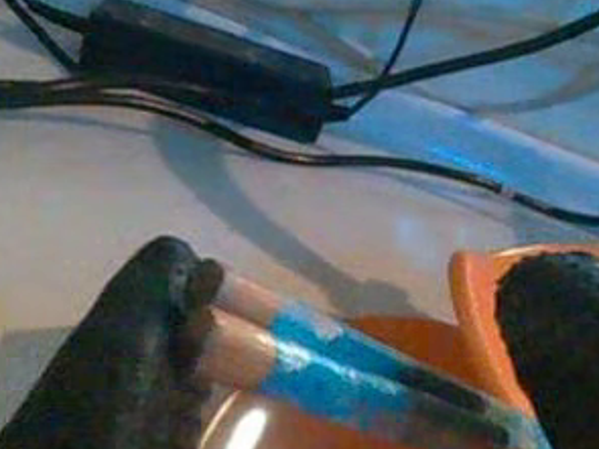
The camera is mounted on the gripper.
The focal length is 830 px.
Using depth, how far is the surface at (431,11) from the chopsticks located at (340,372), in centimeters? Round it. Roughly 38 cm.
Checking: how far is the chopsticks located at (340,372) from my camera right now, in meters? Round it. Roughly 0.10 m.
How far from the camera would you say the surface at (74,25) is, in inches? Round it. Roughly 17 in.
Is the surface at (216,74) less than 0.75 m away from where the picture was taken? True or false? True.
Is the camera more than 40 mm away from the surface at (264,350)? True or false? True.
